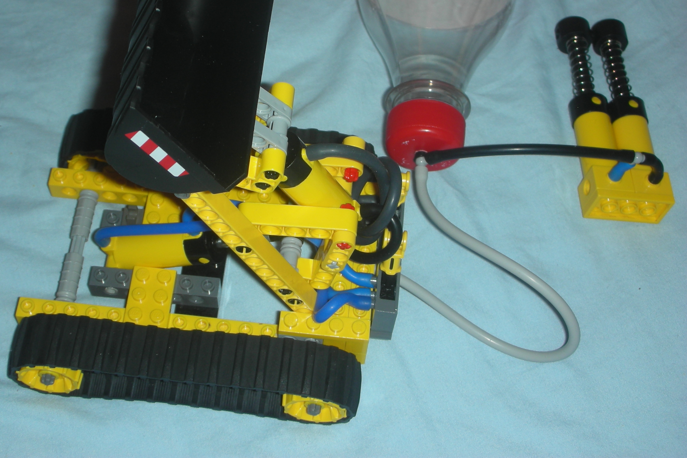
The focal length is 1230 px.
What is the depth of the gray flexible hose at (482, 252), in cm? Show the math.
Edges: (414, 181), (577, 347)
True size ≈ 8.8 cm
Apparent size = √((577 − 414)² + (347 − 181)²) = 233 px
Distance from the camera = focal length × true size ÷ apparent size = 1230 × 8.8 ÷ 233 = 46.5 cm
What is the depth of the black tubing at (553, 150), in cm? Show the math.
Edges: (417, 153), (663, 174)
True size ≈ 9.6 cm
Apparent size = √((663 − 417)² + (174 − 153)²) = 247 px
Distance from the camera = focal length × true size ÷ apparent size = 1230 × 9.6 ÷ 247 = 47.8 cm
